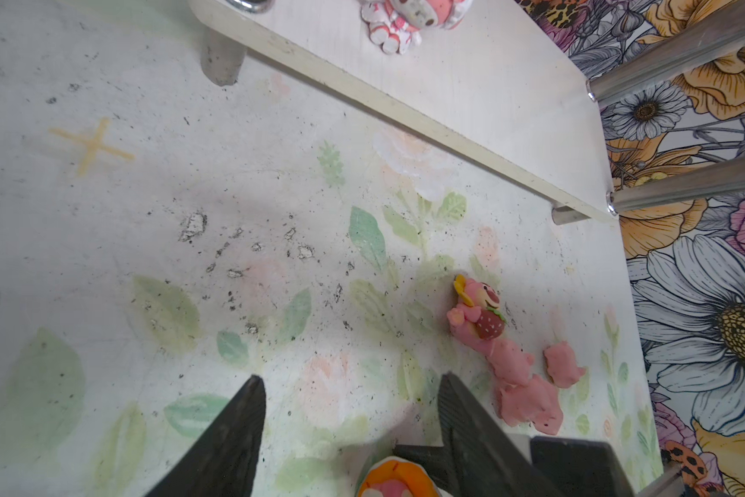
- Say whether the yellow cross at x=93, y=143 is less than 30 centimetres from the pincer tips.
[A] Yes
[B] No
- A
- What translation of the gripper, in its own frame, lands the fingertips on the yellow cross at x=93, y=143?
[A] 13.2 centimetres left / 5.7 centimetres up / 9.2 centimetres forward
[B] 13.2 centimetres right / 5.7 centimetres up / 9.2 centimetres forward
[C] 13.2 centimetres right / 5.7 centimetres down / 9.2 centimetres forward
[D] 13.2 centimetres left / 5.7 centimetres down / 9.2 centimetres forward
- A
